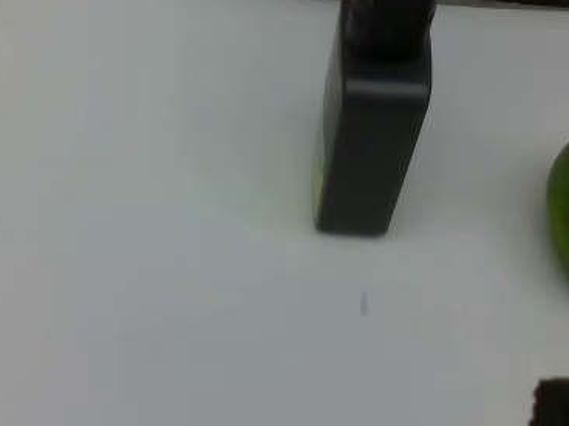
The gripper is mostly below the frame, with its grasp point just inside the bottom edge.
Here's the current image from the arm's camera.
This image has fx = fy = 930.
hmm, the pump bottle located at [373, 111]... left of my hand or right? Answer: Right, that's it.
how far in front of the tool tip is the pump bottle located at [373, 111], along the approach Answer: The pump bottle located at [373, 111] is 234 mm ahead.
